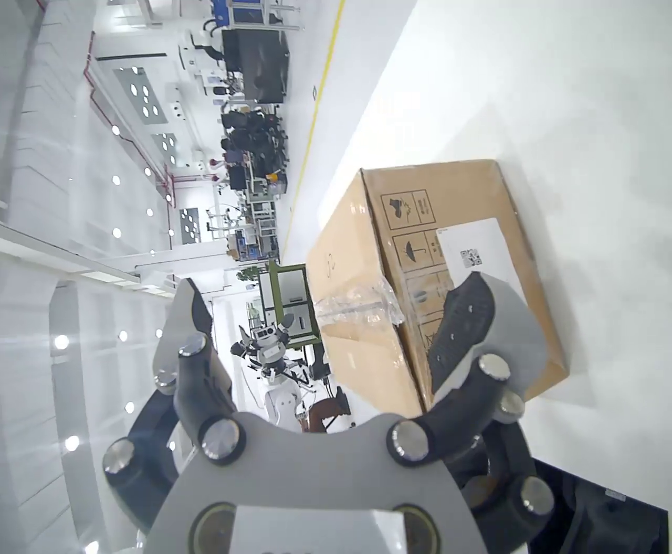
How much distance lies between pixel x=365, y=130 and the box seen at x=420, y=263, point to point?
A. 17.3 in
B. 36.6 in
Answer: A. 17.3 in
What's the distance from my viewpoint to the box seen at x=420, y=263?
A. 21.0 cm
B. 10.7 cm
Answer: A. 21.0 cm
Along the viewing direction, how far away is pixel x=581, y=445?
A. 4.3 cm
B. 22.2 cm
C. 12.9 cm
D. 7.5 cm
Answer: B. 22.2 cm
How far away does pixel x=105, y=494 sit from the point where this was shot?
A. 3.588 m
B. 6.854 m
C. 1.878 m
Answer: A. 3.588 m
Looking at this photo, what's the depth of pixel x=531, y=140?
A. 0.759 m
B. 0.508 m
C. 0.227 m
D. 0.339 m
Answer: C. 0.227 m
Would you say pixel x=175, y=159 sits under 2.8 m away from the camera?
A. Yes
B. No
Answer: B. No
